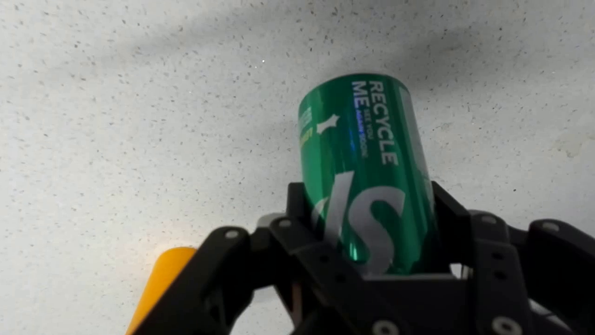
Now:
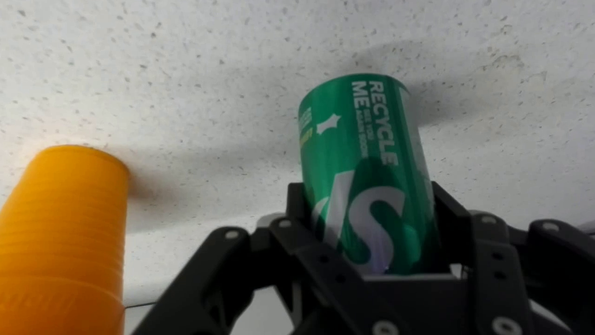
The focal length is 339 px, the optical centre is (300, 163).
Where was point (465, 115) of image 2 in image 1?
hidden
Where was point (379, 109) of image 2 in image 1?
moved
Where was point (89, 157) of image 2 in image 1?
[192, 253]
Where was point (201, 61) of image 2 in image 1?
[262, 193]
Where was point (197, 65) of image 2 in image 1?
[260, 196]
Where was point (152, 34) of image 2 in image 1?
[239, 183]
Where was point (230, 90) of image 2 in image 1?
[276, 208]
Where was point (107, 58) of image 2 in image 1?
[215, 196]
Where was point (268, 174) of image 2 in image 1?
hidden
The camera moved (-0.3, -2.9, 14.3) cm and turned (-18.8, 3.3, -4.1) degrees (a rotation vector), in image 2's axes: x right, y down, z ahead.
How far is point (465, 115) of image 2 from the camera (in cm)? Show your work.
In image 1: hidden, so can't triangulate
Depth ≈ 23.2 cm
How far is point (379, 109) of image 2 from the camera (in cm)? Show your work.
In image 1: it moved, so can't triangulate
Depth ≈ 14.4 cm
